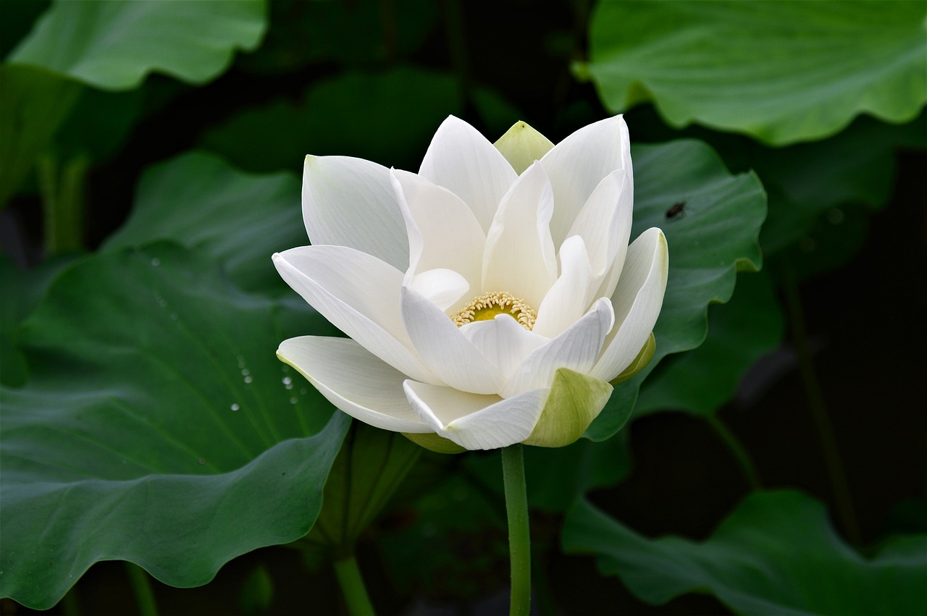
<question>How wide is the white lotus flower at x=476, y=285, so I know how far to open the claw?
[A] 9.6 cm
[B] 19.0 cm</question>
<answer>B</answer>
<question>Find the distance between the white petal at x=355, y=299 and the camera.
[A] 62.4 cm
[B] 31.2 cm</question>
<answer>A</answer>
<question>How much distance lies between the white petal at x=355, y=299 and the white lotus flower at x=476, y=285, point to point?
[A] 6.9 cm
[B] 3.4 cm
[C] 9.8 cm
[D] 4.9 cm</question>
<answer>A</answer>
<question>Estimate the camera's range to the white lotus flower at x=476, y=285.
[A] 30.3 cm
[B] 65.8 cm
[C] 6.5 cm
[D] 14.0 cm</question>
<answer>B</answer>
